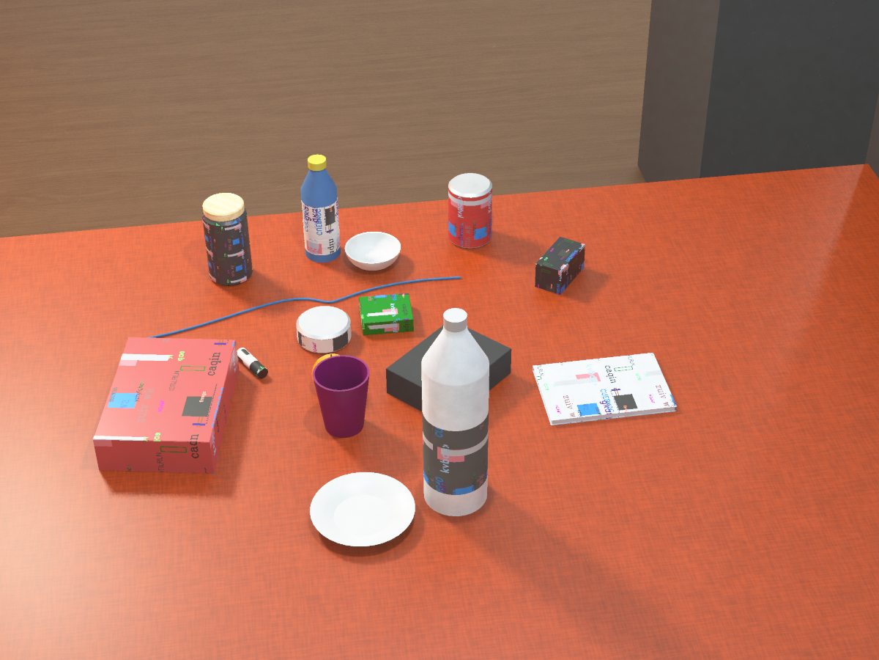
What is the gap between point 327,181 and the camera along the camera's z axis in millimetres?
2440

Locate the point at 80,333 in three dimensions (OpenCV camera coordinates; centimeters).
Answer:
(-57.0, 0.5, 236.8)

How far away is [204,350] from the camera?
87.93 inches

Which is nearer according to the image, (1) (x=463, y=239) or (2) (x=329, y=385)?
(2) (x=329, y=385)

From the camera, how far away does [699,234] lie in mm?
2575

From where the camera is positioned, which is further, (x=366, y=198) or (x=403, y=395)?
(x=366, y=198)

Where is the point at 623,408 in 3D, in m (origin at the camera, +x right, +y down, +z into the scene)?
(0.271, 0.116, 2.198)

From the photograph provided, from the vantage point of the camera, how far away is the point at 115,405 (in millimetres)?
2135

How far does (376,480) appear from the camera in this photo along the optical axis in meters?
2.08

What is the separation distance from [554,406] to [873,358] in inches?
20.21

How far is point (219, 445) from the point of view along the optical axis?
7.033 ft

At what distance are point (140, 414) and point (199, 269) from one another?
44.4cm

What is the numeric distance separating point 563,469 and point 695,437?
20.6cm

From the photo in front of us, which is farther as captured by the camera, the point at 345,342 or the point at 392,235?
the point at 392,235

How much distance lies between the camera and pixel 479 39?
462.0 centimetres

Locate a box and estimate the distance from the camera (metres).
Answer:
[386,314], 2.360 metres

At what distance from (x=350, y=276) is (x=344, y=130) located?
176.9 centimetres

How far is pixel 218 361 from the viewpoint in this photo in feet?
7.26
